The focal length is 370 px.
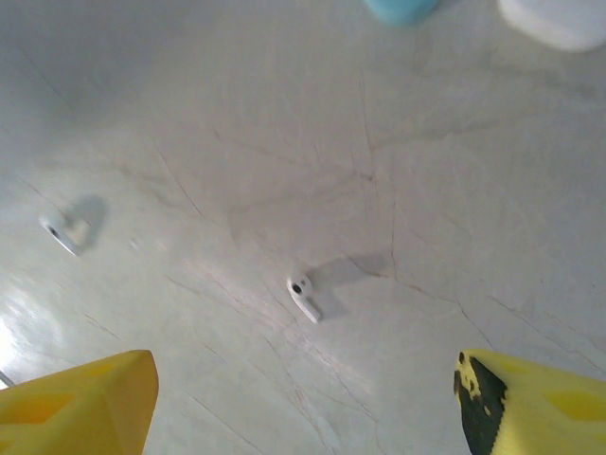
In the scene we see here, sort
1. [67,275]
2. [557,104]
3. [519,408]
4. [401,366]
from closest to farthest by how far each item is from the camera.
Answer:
[519,408] → [557,104] → [401,366] → [67,275]

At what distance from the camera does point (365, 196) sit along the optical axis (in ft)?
0.68

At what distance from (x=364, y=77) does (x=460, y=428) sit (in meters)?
0.20

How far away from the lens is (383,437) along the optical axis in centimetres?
22.0

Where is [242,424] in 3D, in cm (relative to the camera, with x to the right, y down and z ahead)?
(-3.7, 12.9, 24.4)

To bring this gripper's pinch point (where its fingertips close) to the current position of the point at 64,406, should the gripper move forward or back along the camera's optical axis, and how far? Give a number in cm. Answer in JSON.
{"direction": "back", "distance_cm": 2.6}

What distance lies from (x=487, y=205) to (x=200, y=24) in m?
0.20

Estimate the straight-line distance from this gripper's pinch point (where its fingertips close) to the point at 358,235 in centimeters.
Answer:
12.7

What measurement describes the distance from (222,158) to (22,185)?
0.16 m

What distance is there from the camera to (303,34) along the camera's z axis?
207 millimetres

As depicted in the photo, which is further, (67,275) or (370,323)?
(67,275)

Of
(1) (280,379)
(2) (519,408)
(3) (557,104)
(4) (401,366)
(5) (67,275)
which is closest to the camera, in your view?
(2) (519,408)

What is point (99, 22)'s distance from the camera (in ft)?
0.79

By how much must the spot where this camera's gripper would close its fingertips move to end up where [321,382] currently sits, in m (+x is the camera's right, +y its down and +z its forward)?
(0.012, 0.059, 0.134)

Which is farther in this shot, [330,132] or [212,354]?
[212,354]

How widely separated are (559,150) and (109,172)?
265mm

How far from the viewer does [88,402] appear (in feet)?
0.22

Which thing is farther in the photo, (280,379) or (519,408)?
(280,379)

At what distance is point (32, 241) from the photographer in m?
0.27

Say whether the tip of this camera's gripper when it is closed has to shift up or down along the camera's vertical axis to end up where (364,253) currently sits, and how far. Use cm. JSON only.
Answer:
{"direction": "up", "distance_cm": 2.1}

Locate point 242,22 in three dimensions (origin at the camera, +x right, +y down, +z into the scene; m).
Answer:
(-0.032, -0.120, 0.215)

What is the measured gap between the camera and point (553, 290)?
18.9cm

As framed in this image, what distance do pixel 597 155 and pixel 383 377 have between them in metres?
0.16

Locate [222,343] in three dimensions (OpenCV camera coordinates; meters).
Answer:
(-0.049, 0.074, 0.241)

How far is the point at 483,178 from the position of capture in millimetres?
192

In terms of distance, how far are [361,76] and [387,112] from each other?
25 millimetres

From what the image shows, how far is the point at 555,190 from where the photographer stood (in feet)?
0.60
